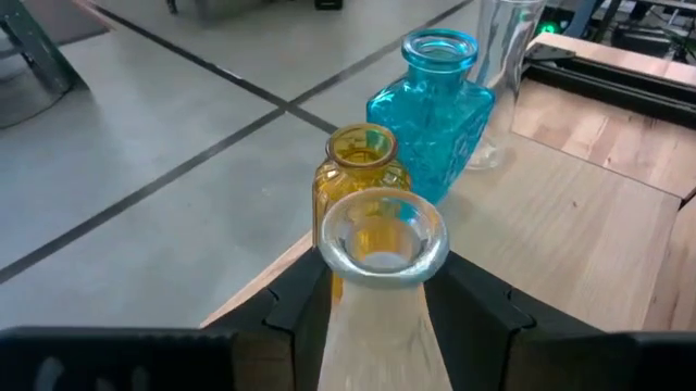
If I'm the end effector, what's the offset to the amber vase at pixel 361,166 from my fingertips, in cm? A rough figure will do. Leave out the unit. Count right and down and forward as positive.
[+0, -1, +7]
